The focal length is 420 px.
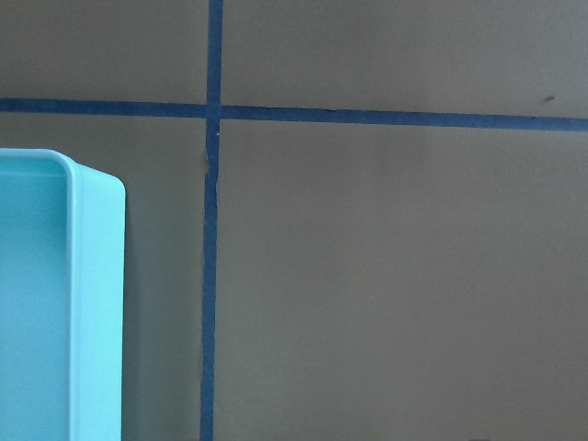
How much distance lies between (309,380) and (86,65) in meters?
0.294

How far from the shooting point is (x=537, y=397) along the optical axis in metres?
0.342

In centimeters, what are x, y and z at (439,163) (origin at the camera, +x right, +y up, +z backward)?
(11.2, 4.4, -33.0)

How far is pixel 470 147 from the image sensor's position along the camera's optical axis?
1.084 ft

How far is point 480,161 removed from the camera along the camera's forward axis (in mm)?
331

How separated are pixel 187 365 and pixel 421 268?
0.197 metres

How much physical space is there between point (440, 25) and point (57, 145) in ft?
0.999

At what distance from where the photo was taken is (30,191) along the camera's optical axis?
315 millimetres

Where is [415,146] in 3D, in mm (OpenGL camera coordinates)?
(93, 56, -329)

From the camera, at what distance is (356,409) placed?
337 mm

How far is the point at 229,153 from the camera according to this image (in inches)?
12.74

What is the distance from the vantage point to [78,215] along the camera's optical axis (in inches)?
8.90

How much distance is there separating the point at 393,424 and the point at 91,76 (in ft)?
1.168

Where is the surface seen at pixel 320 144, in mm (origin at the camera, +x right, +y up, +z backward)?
(19, 57, -326)

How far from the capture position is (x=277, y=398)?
0.334 m

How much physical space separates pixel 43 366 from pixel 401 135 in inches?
12.76

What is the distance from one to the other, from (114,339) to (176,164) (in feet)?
0.442

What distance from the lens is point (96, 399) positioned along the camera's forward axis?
10.61 inches
